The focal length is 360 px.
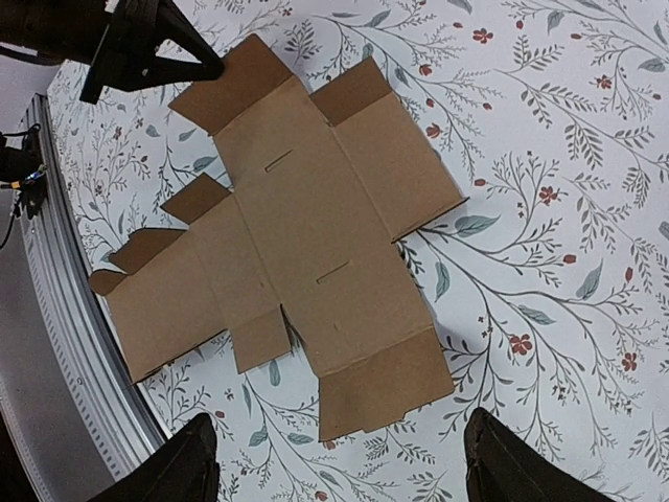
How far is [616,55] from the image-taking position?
0.201m

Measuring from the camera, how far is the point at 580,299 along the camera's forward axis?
0.206 metres

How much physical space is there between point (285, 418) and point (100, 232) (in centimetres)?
31.3

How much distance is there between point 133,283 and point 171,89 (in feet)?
0.728

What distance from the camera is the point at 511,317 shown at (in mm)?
222

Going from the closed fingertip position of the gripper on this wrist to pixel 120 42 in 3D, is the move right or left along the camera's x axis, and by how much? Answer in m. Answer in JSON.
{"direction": "left", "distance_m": 0.128}

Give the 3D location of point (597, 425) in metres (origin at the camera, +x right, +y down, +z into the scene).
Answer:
(0.191, 0.129, 0.190)

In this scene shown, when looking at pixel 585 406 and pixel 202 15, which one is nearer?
pixel 585 406

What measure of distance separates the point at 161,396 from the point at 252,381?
124 mm

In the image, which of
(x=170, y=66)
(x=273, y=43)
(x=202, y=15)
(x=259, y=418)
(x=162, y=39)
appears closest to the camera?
(x=162, y=39)

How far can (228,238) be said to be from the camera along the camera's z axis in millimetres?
300

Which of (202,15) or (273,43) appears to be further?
(202,15)

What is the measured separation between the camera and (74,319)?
0.386 metres

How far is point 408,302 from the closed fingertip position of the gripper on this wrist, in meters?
0.162

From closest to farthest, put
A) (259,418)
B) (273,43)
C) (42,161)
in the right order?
(259,418)
(273,43)
(42,161)

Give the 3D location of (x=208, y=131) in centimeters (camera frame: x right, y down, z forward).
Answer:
(-11.8, -10.9, 30.5)

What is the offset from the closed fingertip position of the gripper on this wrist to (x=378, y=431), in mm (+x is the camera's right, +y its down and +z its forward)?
(31, 86, 153)

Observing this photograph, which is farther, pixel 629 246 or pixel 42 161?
pixel 42 161

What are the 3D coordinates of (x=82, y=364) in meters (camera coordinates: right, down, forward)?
(-0.338, 0.154, 0.375)

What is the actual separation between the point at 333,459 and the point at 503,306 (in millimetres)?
178

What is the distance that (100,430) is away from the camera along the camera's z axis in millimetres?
356

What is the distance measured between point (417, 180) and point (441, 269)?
6.6 cm

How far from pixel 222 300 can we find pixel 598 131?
33.7 centimetres

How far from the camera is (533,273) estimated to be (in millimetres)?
220

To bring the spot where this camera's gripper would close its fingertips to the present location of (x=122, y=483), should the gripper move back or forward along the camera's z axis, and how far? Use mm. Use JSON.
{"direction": "back", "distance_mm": 39}

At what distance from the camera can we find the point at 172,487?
0.063 metres

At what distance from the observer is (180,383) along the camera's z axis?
31.3cm
